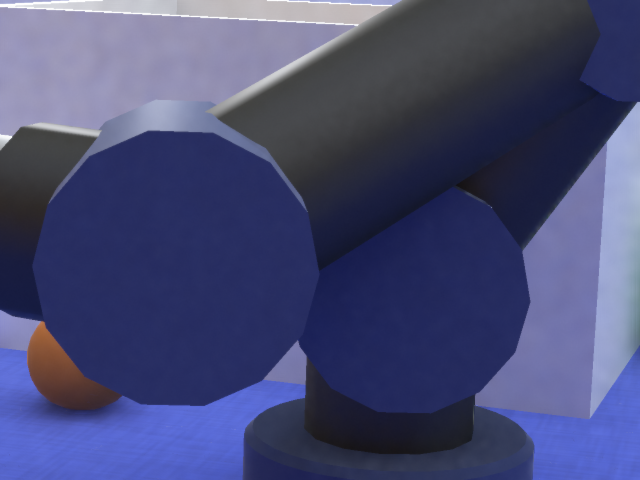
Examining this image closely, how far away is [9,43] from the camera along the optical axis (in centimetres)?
107.5

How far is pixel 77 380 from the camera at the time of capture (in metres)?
0.947

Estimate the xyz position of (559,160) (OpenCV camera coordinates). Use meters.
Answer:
(0.109, -0.036, 0.782)

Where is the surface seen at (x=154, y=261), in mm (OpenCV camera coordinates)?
(-63, 8, 646)

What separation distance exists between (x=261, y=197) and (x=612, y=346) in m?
0.466

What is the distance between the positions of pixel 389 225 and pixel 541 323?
0.949ft

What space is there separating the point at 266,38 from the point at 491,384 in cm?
24.5

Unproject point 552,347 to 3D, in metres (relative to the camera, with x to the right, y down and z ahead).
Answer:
(0.135, 0.062, 0.993)

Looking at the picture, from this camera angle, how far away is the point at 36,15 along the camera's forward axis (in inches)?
41.96

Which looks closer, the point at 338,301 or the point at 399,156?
the point at 399,156

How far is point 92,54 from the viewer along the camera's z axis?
41.64 inches

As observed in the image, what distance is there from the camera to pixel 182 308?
0.650 metres

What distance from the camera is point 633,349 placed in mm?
1151

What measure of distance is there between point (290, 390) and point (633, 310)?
0.251 meters

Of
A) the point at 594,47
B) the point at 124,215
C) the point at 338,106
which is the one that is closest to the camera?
the point at 124,215

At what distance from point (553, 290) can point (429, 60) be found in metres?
0.304

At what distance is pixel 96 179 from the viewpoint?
63.9 centimetres

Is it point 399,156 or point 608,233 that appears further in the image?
point 608,233

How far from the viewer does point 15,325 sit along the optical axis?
3.627ft

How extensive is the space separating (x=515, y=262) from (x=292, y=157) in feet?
0.440

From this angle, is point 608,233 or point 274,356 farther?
point 608,233

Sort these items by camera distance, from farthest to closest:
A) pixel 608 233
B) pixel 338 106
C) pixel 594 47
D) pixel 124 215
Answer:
pixel 608 233
pixel 594 47
pixel 338 106
pixel 124 215

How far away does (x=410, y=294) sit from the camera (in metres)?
0.764
